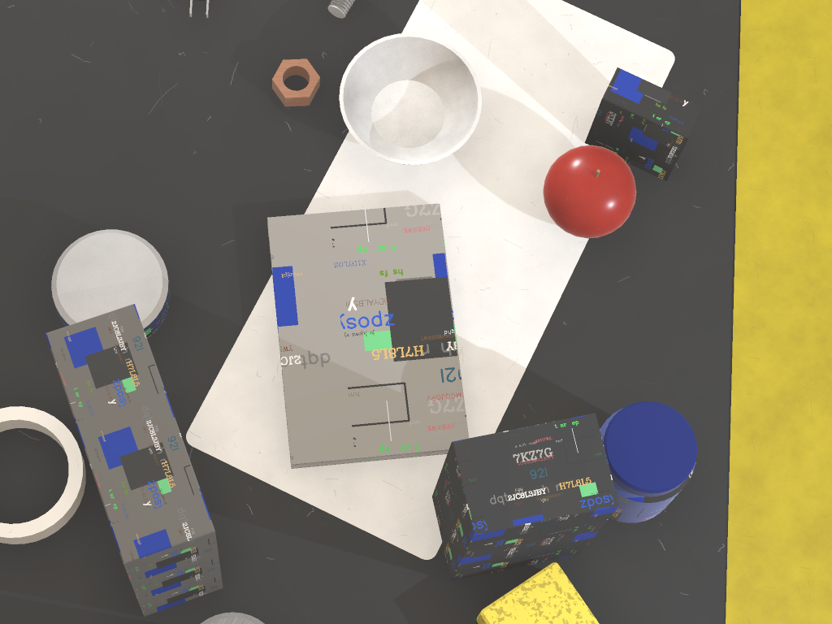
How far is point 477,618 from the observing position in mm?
1409

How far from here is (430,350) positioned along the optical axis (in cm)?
146.5

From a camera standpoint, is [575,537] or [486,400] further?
[486,400]

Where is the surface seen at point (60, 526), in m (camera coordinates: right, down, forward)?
(-0.255, 0.153, 1.415)

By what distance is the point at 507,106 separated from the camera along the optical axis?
154.4 centimetres

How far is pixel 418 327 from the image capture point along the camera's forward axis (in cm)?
147.0

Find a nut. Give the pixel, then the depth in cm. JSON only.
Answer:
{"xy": [297, 70], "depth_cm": 153.2}

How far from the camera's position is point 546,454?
128.7 centimetres

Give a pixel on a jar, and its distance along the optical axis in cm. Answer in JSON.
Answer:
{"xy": [647, 458], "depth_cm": 136.7}

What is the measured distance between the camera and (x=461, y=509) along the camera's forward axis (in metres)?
1.303

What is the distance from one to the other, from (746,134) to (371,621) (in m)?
1.264

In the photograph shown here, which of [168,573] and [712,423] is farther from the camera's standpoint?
[712,423]

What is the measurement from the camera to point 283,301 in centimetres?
146.9

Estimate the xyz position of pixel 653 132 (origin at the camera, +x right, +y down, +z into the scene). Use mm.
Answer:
(177, -134, 1468)

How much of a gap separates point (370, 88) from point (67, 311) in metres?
0.295

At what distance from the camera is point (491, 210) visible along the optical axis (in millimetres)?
1517

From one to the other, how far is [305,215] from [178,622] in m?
0.318

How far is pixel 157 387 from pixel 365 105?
0.373 metres

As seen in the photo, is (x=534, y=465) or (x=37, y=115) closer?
(x=534, y=465)
